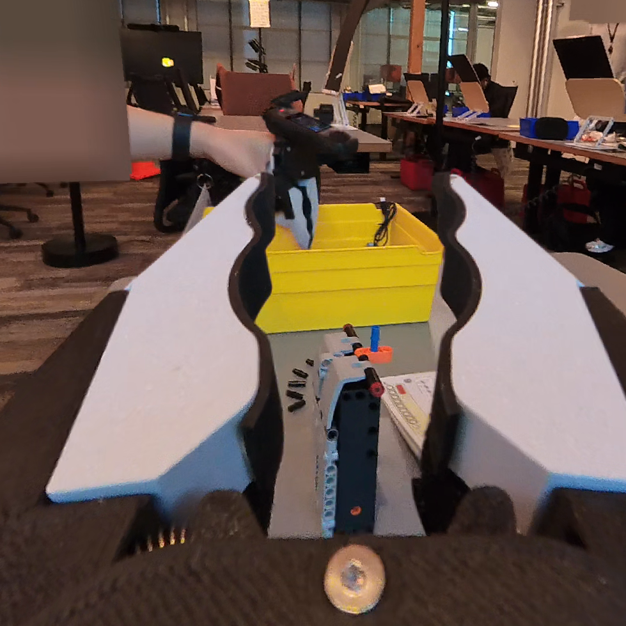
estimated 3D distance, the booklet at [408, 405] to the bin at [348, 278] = 166 mm
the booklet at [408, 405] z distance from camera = 469 mm
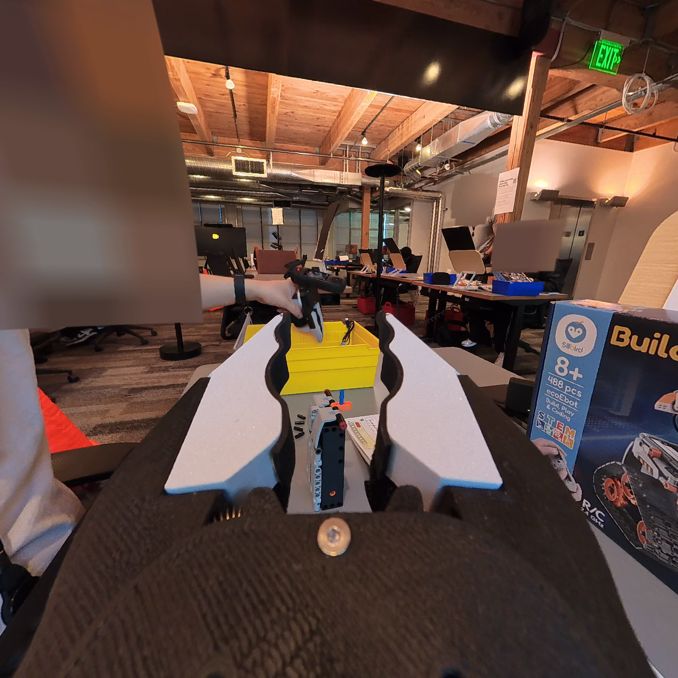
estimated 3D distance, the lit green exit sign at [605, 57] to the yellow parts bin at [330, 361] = 4535 mm
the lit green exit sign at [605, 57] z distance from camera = 2843 mm
